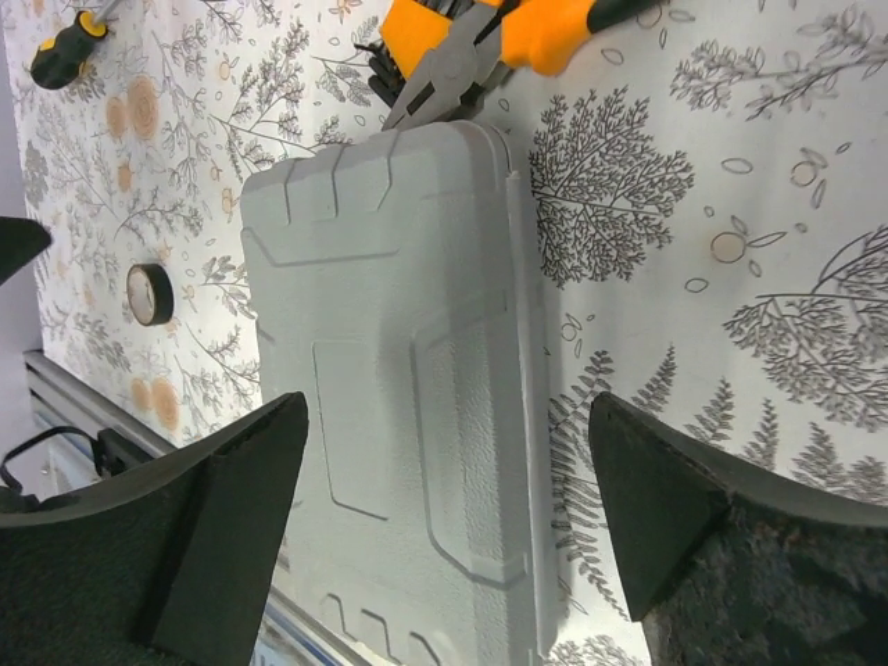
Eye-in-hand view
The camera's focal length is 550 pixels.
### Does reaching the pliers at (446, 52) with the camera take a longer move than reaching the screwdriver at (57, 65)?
No

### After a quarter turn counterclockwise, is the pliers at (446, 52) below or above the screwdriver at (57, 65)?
Above

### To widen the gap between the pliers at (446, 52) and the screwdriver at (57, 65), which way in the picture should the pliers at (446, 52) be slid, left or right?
Right

